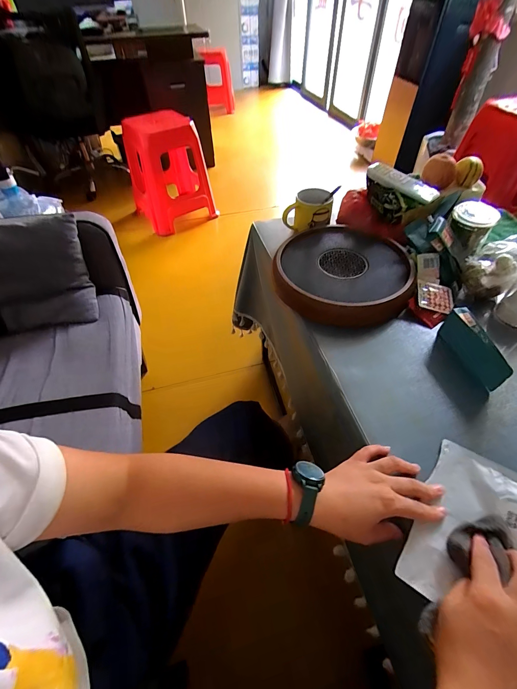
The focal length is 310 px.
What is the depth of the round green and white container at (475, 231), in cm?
62.3
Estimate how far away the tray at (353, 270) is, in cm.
63.2
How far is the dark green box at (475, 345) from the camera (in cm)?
48.3
